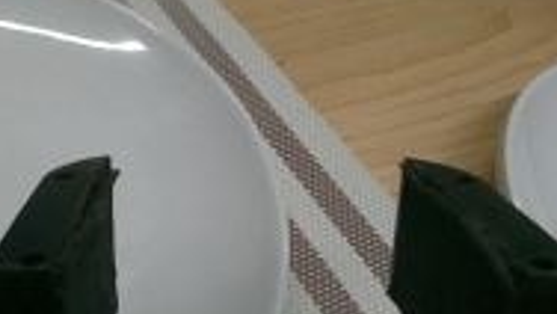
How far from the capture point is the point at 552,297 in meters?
0.074

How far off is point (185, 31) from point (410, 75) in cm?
9.2

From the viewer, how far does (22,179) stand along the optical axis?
17.5 cm

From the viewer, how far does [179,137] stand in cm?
19.6

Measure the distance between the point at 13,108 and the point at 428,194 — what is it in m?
0.143

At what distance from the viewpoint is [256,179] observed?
0.183 m

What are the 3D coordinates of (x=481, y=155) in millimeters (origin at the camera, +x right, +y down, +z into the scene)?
(73, 0, 246)

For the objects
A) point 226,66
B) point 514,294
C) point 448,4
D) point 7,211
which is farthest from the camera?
point 448,4

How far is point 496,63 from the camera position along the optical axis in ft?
0.957

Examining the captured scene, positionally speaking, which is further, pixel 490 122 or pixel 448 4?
pixel 448 4

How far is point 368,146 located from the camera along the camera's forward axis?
9.15 inches

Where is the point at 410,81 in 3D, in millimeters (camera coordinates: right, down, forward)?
(51, -30, 266)

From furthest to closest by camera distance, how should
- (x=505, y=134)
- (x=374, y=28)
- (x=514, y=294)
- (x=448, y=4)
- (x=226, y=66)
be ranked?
(x=448, y=4) > (x=374, y=28) > (x=226, y=66) > (x=505, y=134) > (x=514, y=294)

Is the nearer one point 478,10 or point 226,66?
point 226,66

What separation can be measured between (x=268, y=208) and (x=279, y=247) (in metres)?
0.013

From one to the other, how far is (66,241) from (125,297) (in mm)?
91

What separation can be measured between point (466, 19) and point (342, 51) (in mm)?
78

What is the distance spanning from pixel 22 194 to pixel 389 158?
0.125 meters

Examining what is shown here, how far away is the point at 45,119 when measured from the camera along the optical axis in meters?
0.192

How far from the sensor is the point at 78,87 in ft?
0.665

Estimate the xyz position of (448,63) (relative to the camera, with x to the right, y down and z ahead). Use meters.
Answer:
(0.070, -0.039, 0.282)

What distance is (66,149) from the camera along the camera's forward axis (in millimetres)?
187
